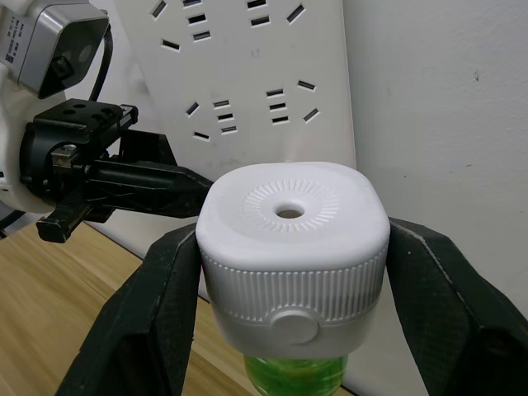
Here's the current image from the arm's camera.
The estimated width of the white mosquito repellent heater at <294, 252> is 1.9 inches.
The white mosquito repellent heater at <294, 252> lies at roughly 3.1 inches from the camera.
